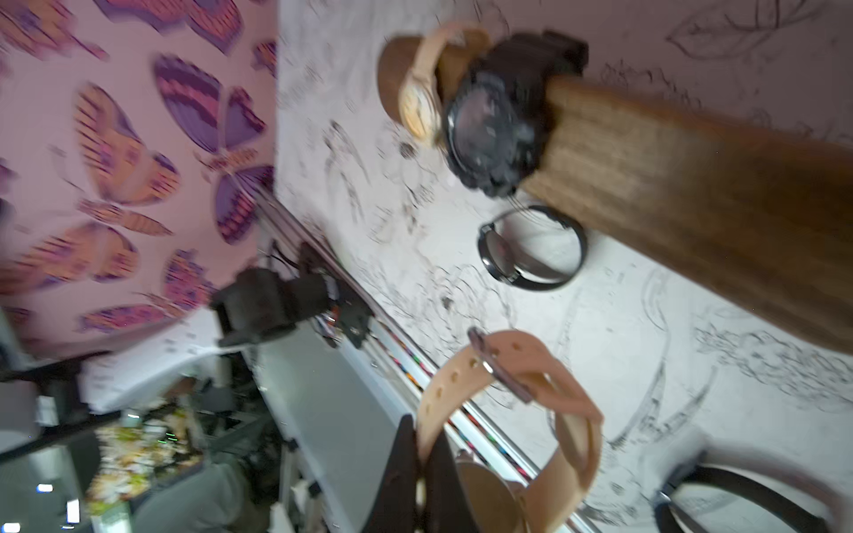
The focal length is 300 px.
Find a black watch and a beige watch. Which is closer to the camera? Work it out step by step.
Black watch: at (496, 113), depth ≈ 13.1 cm
Beige watch: at (419, 101), depth ≈ 17.2 cm
Comparison: 13.1 < 17.2
Answer: black watch
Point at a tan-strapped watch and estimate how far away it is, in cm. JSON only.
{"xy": [484, 359], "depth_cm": 7.5}
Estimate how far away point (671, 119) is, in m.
0.105
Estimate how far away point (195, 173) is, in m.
0.548
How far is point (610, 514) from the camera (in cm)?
22.8
